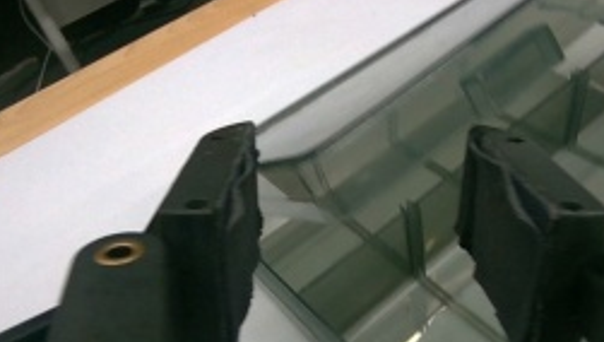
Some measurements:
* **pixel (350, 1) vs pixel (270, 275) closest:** pixel (270, 275)
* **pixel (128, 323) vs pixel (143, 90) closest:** pixel (128, 323)
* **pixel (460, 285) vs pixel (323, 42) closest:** pixel (460, 285)
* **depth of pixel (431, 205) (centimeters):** 18
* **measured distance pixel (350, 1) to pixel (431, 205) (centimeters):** 24
